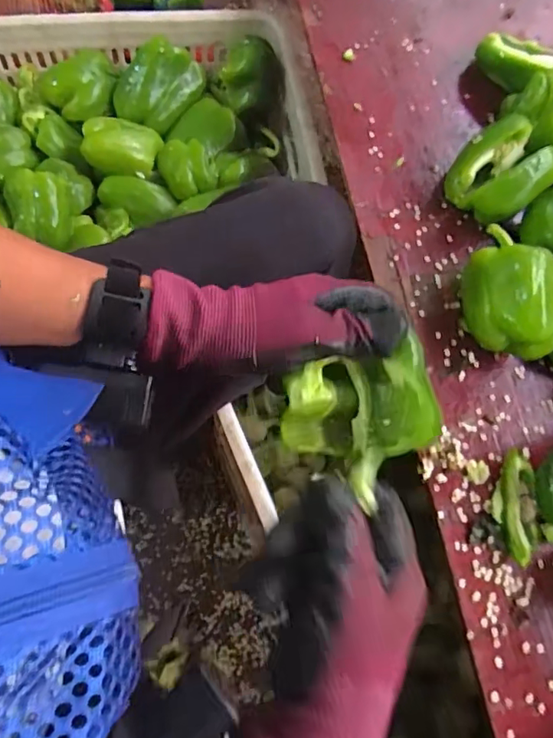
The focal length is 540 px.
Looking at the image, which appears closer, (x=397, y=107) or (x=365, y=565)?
(x=365, y=565)

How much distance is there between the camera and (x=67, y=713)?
0.650 ft

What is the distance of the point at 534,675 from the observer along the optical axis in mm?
417

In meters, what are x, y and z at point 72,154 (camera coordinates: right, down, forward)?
(-0.245, -0.258, 0.597)

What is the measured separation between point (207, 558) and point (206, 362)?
1.600 ft

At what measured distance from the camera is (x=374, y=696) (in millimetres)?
267

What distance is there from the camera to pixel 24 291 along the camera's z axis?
290 mm

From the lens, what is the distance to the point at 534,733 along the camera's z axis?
0.408 metres

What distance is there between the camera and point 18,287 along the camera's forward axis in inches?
11.36

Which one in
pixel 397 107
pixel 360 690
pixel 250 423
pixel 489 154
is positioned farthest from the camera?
pixel 250 423

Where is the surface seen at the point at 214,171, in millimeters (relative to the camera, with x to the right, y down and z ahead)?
(-75, -238, 613)

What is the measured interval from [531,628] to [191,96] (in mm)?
645

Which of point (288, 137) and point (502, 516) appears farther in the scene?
point (288, 137)

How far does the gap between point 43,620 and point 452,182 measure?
1.534 ft

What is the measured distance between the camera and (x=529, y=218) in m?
0.483

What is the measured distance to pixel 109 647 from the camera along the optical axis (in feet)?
0.703

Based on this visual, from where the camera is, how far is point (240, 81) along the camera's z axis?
25.44 inches

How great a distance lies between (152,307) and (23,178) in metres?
0.358

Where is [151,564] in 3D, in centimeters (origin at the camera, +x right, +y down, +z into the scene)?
(-17.1, 25.4, 73.7)

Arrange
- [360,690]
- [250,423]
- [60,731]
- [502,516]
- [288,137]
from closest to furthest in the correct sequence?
[60,731]
[360,690]
[502,516]
[250,423]
[288,137]

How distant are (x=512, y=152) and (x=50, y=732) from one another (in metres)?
0.536

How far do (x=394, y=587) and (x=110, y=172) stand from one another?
21.18 inches

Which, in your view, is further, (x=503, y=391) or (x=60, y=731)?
(x=503, y=391)
